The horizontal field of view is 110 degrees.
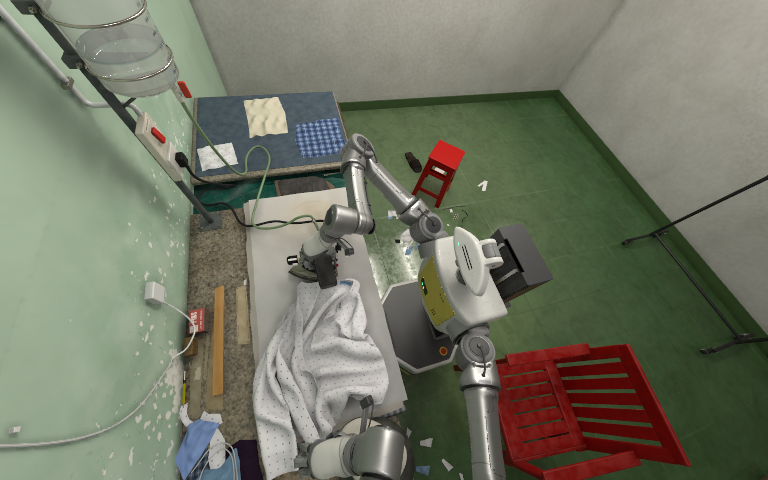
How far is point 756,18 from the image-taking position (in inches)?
74.51

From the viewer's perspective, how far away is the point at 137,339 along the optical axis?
743 mm

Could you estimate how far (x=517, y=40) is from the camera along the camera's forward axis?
2648 mm

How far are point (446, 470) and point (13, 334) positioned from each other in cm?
184.3

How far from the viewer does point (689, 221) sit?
7.942ft

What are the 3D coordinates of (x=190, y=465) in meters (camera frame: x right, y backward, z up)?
(-0.585, -0.819, -0.681)

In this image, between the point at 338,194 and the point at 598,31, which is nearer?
the point at 338,194

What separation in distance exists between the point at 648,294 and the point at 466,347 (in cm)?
241.9

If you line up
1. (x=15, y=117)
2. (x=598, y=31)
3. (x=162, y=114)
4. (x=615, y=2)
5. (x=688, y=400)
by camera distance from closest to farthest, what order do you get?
(x=15, y=117)
(x=162, y=114)
(x=688, y=400)
(x=615, y=2)
(x=598, y=31)

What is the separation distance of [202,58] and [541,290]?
297.1 cm

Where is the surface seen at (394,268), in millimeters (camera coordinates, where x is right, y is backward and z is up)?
(80, -2061, -217)

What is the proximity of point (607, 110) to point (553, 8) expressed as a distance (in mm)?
1188

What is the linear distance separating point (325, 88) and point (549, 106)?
2.717m

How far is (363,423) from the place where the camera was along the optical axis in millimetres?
565

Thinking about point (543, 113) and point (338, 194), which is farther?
point (543, 113)

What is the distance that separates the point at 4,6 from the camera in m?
0.547

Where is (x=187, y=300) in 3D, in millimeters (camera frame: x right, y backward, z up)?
(-754, -1040, -232)

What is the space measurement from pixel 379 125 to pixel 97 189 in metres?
2.428

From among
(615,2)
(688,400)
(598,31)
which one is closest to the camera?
(688,400)

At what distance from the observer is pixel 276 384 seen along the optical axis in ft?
2.969

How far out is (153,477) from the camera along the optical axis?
2.321ft

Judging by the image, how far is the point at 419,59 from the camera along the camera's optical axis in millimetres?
2550
